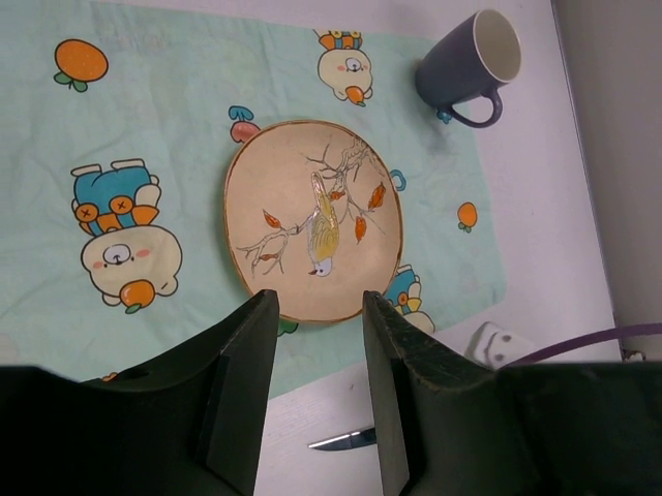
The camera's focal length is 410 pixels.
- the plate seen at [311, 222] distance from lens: 40 centimeters
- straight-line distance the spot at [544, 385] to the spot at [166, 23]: 42 centimeters
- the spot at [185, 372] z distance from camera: 7 centimeters
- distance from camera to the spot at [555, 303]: 62 centimeters
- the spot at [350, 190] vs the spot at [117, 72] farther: the spot at [350, 190]
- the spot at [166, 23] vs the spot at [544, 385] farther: the spot at [166, 23]
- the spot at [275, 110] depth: 40 centimeters
